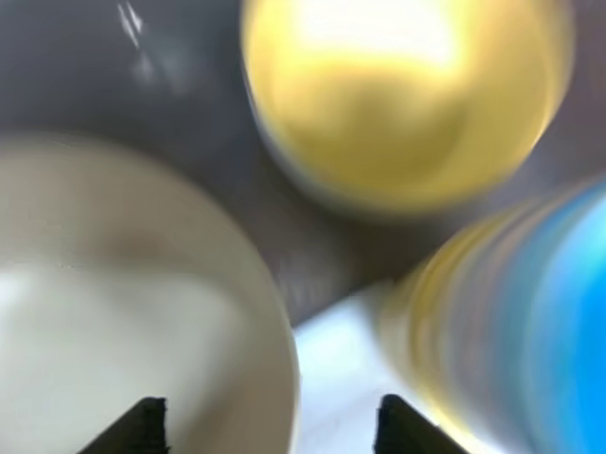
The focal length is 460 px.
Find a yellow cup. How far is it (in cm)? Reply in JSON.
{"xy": [407, 87], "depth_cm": 23.0}
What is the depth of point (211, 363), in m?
0.225
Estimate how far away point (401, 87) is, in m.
0.230
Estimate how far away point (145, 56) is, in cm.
24.5
